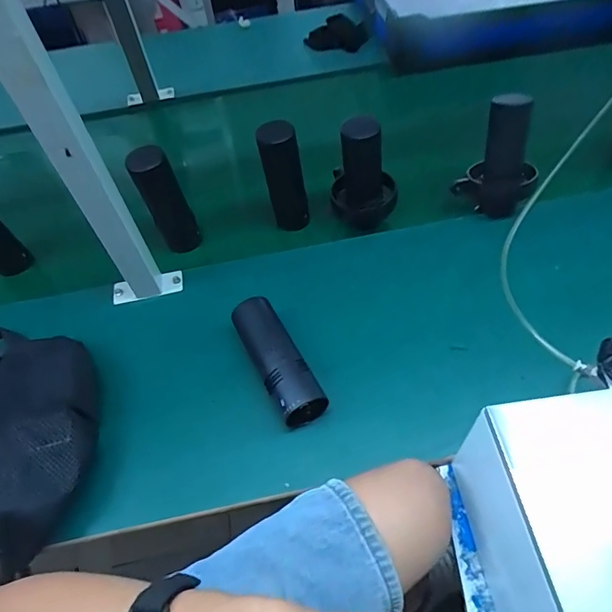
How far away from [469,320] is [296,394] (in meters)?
0.255

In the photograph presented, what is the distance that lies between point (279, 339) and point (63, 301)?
354 millimetres

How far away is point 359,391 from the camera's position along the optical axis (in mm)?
589

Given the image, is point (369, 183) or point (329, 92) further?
point (329, 92)

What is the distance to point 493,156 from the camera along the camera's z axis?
2.227ft

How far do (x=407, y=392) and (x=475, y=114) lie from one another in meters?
0.676

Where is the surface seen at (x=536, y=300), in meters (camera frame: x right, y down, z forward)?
(0.299, -0.007, 0.596)

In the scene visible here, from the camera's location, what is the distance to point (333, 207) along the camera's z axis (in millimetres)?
715

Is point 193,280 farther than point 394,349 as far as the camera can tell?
Yes

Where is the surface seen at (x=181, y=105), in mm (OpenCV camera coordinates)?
(-281, -454, 1041)

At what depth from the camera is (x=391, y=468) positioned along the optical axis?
44.4cm

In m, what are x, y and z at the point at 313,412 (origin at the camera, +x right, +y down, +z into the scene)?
(0.008, 0.120, 0.519)

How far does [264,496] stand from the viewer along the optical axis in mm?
489

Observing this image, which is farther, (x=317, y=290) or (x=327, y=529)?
(x=317, y=290)

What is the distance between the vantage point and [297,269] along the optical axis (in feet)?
2.233

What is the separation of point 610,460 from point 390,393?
0.260 metres

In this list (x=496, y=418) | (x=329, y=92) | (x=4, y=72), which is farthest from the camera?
(x=329, y=92)

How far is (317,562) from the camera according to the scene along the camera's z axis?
1.241 feet

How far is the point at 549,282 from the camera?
0.621 metres

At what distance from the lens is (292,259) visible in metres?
0.684

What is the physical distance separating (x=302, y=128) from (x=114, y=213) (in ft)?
2.470

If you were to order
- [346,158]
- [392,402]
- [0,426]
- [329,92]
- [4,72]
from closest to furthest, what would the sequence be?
[4,72] → [0,426] → [392,402] → [346,158] → [329,92]

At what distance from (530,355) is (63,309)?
63.0cm
